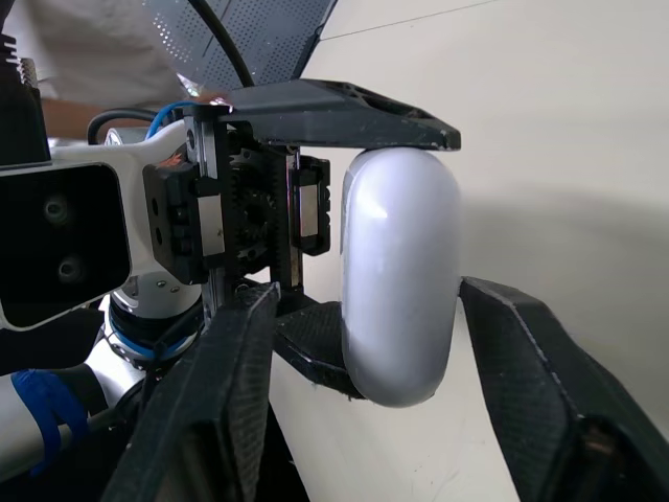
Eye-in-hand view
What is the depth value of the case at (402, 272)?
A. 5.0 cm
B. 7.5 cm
B
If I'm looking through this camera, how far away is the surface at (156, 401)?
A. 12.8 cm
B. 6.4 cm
B
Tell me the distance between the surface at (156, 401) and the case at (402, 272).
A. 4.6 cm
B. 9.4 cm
A
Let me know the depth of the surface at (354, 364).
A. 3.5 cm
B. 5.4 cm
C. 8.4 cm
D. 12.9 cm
C
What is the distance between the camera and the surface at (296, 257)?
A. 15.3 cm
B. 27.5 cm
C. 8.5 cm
A
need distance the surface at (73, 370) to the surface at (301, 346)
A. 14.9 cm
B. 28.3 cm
B
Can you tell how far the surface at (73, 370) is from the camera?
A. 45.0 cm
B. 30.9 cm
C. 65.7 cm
B
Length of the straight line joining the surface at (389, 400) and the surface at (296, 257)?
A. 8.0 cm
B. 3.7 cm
A
